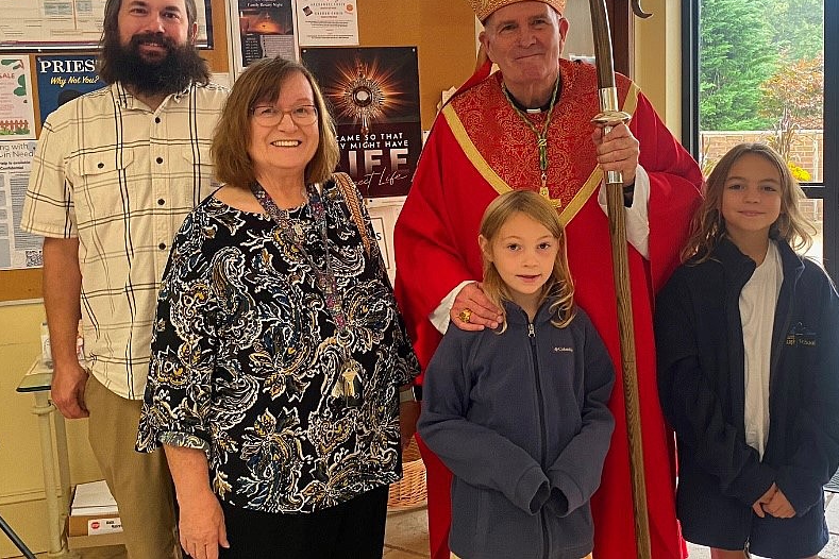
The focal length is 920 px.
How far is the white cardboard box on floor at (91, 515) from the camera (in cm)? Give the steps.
Edges: (95, 481), (95, 547)
True size ≈ 20.3 cm
Apparent size = 547 - 481 = 66 px
Depth = focal length * true size / apparent size = 920 * 20.3 / 66 = 283.0 cm
